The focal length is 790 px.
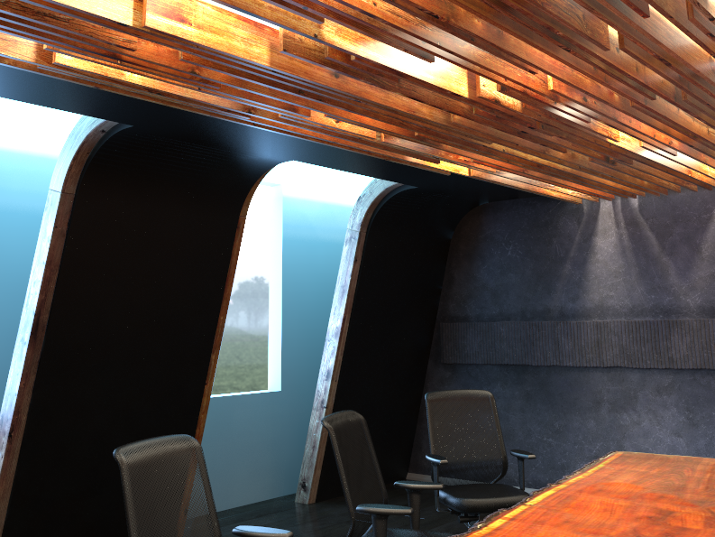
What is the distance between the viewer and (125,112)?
16.0 feet

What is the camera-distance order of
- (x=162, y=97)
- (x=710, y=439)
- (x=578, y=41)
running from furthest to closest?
1. (x=710, y=439)
2. (x=162, y=97)
3. (x=578, y=41)

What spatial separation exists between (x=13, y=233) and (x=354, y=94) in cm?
371

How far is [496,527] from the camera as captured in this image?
3.81 m

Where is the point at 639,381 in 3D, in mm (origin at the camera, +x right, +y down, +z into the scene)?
(2715, 1060, 7910)

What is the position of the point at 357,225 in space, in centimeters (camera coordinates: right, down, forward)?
(0, -44, 810)

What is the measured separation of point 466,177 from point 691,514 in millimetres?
3852

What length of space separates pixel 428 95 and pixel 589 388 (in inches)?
191

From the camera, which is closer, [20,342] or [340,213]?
[20,342]

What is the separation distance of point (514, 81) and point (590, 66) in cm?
38

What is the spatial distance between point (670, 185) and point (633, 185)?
413 millimetres

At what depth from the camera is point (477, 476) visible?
6147 mm

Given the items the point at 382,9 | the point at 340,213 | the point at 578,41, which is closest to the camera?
the point at 382,9

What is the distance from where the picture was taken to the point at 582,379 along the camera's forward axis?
8.27m

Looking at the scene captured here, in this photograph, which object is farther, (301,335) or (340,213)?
(340,213)

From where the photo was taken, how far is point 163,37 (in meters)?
3.27

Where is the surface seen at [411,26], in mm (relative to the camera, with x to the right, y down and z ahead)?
(231, -1019, 3248)

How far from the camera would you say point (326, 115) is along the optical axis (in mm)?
4593

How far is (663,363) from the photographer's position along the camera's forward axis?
305 inches

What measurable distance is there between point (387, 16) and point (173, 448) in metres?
2.19

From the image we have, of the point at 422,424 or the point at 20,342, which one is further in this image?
the point at 422,424

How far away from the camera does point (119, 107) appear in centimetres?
477

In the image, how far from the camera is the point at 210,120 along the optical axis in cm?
510
